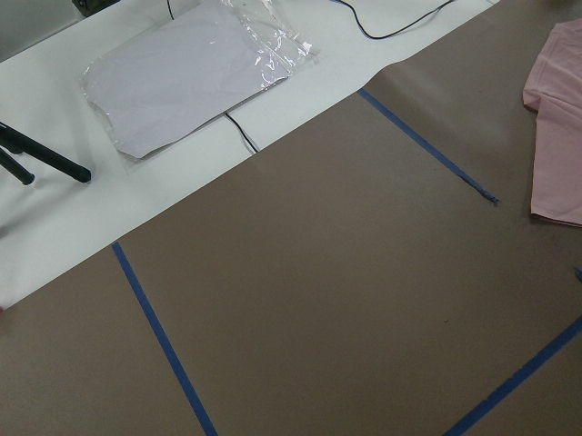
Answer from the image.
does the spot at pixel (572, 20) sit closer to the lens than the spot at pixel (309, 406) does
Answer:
nope
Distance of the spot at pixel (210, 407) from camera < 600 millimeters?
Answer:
yep
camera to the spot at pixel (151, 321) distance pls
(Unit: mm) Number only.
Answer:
488
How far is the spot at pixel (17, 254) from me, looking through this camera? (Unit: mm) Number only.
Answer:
684
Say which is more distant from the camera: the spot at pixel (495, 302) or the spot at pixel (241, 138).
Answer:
spot at pixel (241, 138)
